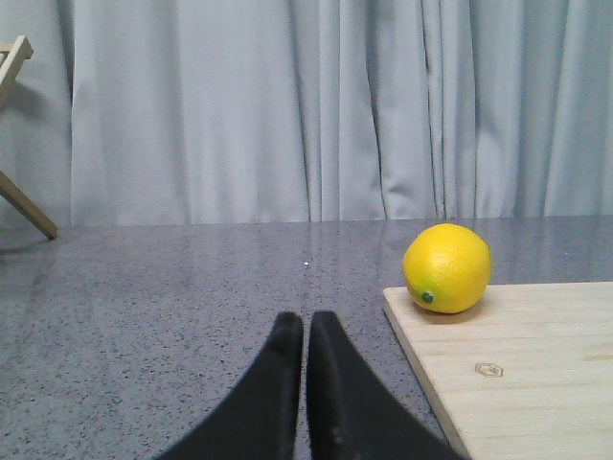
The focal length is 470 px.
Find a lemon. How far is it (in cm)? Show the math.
Location: (447, 267)
Edge pixels: (446, 223), (446, 313)
Apparent size = 313 - 223 = 90 px
True size ≈ 7.2 cm
Distance from the camera = focal length · true size / apparent size = 470 · 7.2 / 90 = 37.6 cm
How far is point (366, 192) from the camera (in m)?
0.746
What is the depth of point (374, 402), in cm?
7.5
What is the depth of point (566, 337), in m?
0.336
